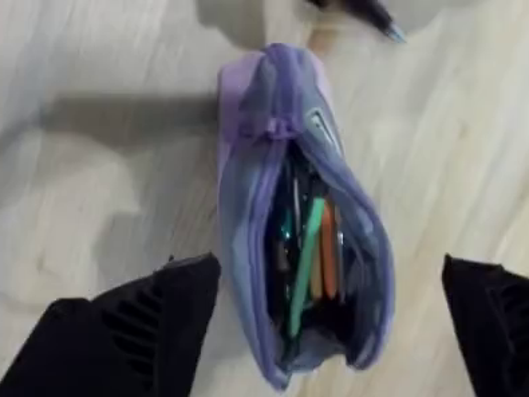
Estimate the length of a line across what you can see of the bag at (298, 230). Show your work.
Real span ≈ 21.2 cm
Edge pixels: (242, 59), (338, 353)
Span in the image = √((338 - 242)² + (353 - 59)²) = 309 px
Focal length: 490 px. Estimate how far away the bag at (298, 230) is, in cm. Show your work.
Depth = focal length · real span / span in the image = 490 · 21.2 / 309 = 33.6 cm
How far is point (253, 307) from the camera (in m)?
0.294
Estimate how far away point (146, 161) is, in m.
0.330
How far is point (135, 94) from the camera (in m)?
0.316
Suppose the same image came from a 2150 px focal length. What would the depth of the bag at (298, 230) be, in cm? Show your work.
Depth = focal length · real span / span in the image = 2150 · 21.2 / 309 = 147.5 cm
